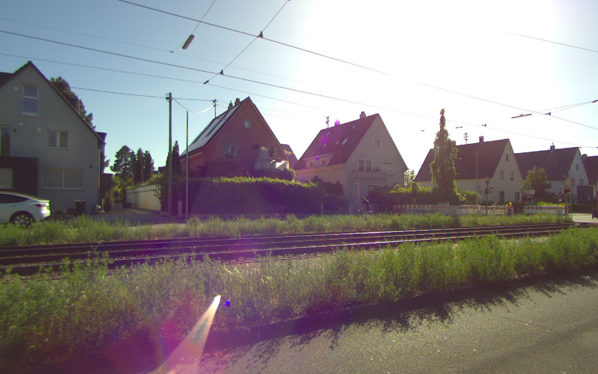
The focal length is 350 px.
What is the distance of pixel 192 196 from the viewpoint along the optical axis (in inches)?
940

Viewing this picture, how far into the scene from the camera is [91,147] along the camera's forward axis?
25686mm

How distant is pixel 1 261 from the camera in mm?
7627

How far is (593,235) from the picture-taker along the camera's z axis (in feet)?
28.3

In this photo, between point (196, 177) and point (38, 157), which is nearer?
point (38, 157)

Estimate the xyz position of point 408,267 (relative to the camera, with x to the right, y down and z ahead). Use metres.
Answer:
(1.66, 1.18, 5.36)

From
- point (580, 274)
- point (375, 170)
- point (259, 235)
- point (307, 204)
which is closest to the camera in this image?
point (580, 274)

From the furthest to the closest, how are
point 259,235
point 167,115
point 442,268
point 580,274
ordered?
point 167,115 → point 259,235 → point 580,274 → point 442,268

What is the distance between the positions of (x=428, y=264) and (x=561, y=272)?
12.2ft

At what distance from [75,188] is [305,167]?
26003 millimetres

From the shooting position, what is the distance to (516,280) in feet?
21.1

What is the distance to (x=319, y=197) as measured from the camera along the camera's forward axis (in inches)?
1364

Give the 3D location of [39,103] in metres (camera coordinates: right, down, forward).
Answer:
(-18.04, -5.55, 24.07)

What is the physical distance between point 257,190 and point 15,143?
1655cm

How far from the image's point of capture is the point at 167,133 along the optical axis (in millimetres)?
23718

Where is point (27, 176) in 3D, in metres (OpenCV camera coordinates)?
(-17.69, -0.68, 22.43)

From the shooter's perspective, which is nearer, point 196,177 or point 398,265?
point 398,265

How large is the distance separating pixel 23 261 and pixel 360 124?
37182 millimetres

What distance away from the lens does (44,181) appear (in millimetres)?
24300

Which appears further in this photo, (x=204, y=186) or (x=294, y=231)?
(x=204, y=186)

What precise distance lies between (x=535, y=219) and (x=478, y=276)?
2345 centimetres

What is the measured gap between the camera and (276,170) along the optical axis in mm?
32001

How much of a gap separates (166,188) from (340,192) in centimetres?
1969
